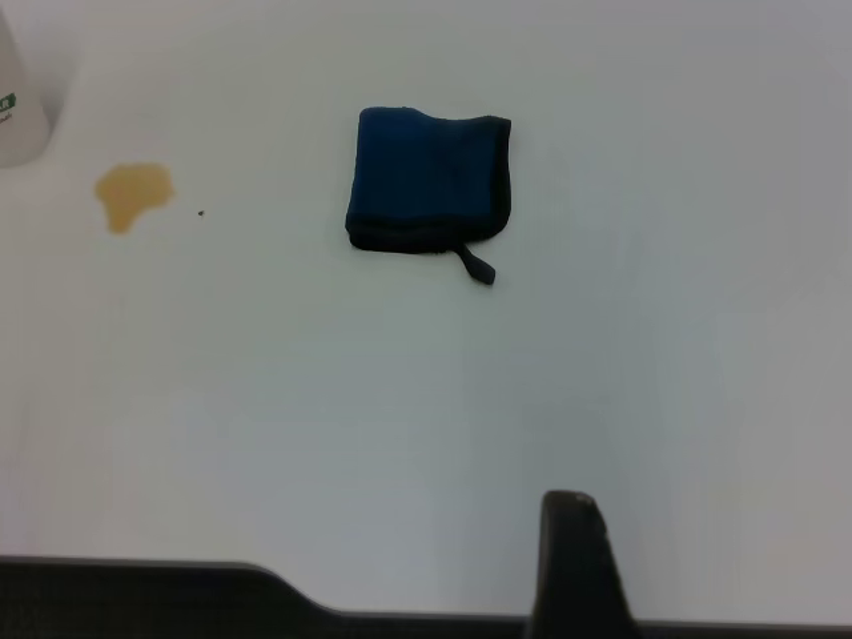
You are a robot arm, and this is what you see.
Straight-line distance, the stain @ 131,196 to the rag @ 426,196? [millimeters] 212
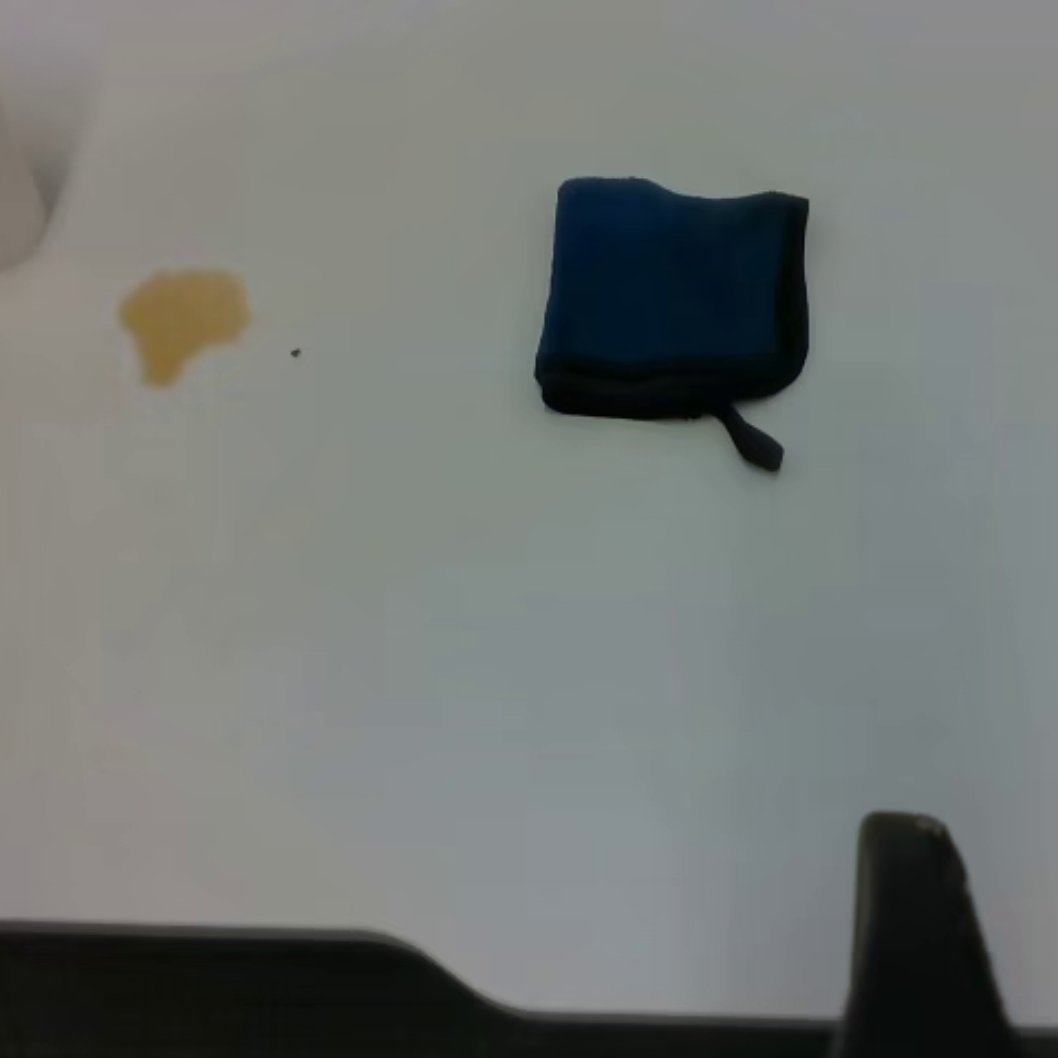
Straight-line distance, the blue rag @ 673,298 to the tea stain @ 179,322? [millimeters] 214
